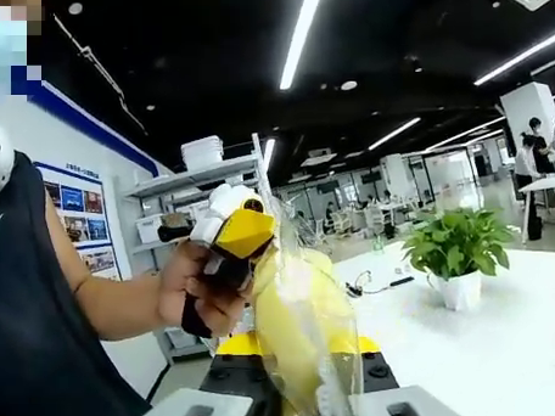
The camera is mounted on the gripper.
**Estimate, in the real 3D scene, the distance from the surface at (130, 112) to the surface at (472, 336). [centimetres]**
348

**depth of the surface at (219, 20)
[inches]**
67

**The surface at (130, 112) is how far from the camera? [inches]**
103

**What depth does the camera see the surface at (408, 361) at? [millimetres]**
489

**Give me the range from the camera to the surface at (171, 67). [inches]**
84

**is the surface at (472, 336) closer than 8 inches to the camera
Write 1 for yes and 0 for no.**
0

